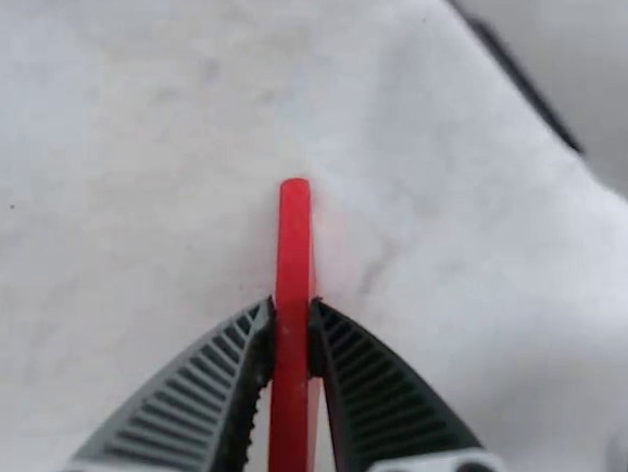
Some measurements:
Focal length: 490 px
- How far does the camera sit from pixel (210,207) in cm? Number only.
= 13.3
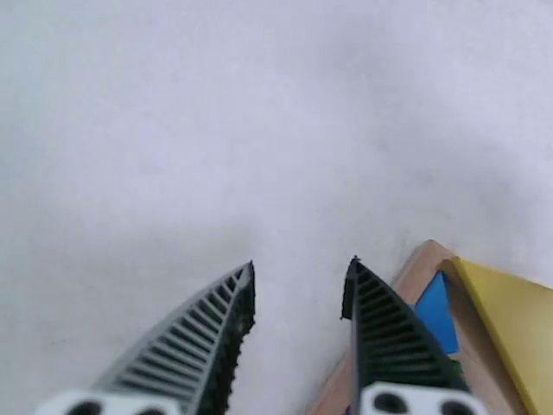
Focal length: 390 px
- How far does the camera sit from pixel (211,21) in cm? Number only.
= 17.8
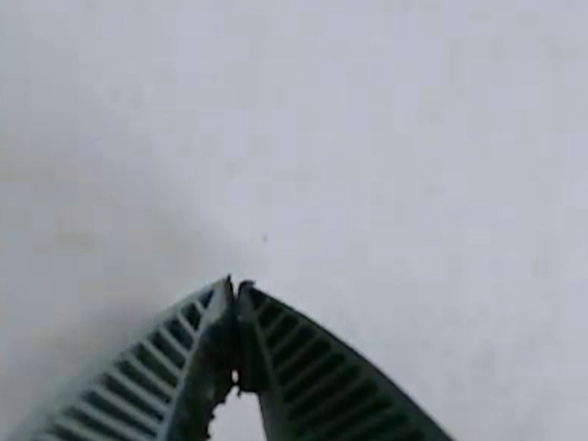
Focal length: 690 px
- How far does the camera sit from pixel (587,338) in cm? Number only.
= 15.6
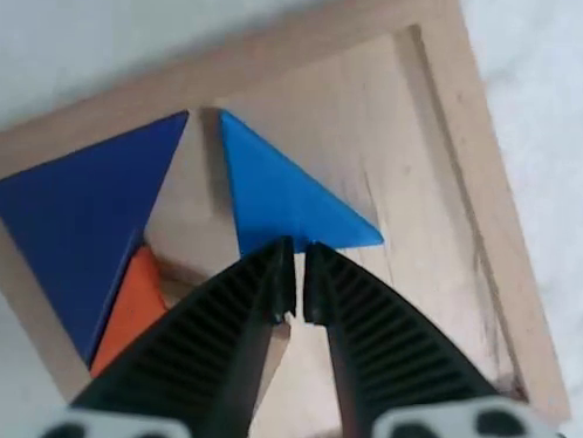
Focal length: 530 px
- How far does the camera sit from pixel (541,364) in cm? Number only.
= 15.4
